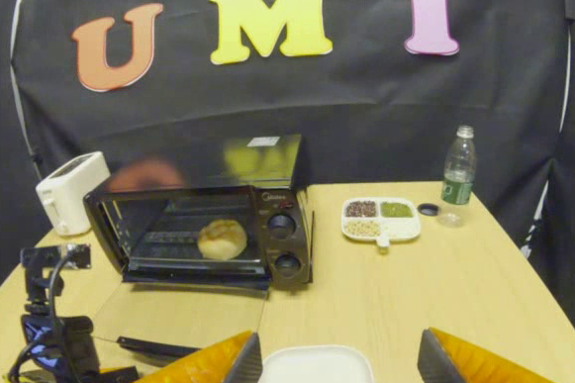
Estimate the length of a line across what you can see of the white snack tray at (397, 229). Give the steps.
Physical size: about 15.3 cm
Opposite edges: (340, 222), (420, 222)
Size in the image = 420 - 340 = 80 px
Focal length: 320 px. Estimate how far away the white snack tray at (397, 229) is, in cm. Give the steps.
Distance = focal length * physical size / size in the image = 320 * 15.3 / 80 = 61.2 cm
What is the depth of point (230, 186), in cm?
38.4
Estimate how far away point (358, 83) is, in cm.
85.7
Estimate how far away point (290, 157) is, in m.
0.477
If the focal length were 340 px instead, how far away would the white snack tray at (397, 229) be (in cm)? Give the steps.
Distance = focal length * physical size / size in the image = 340 * 15.3 / 80 = 65.0 cm
